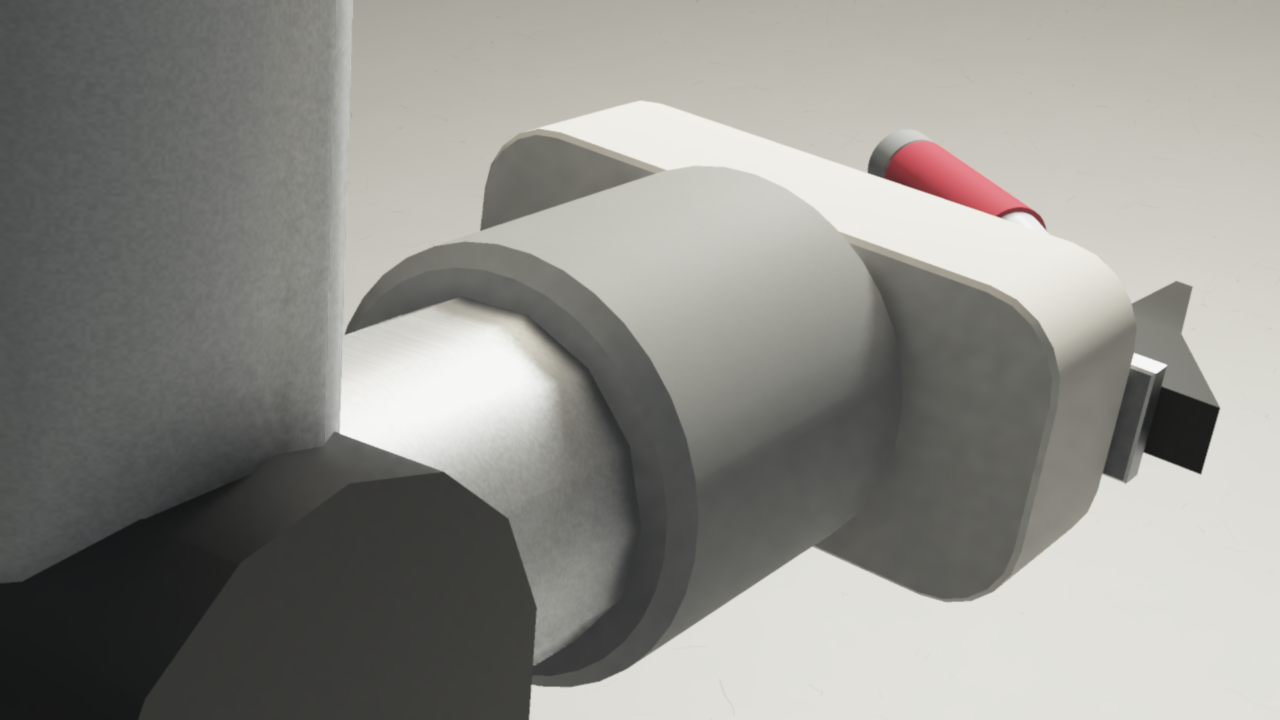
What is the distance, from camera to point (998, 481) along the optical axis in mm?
306

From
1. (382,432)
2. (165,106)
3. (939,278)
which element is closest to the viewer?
(165,106)

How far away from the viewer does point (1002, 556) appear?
309 mm

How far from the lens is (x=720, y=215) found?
29.5 centimetres

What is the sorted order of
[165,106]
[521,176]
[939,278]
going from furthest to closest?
1. [521,176]
2. [939,278]
3. [165,106]

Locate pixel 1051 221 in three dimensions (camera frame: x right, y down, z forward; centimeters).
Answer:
(24.8, -8.4, 119.3)

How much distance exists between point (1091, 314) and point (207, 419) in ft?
0.53

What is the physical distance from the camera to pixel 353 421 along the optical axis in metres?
0.23

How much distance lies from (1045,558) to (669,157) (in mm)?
608

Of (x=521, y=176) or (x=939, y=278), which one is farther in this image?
(x=521, y=176)

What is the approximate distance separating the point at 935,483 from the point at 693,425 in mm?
65

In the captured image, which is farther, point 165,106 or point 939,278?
point 939,278

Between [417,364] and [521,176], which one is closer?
[417,364]

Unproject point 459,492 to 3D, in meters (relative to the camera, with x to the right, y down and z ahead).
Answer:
(-0.019, 0.014, 0.210)

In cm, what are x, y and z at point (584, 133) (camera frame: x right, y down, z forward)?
(-1.0, -3.9, 33.9)

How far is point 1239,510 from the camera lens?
0.93m

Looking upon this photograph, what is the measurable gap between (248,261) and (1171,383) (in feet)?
0.62

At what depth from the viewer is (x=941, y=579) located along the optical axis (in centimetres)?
31.7

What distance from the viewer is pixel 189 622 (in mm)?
181

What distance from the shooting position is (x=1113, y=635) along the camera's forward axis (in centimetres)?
85.1

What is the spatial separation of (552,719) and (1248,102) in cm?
75.2

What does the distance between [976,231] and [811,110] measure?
1.04 metres

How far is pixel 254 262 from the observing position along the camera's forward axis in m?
0.19
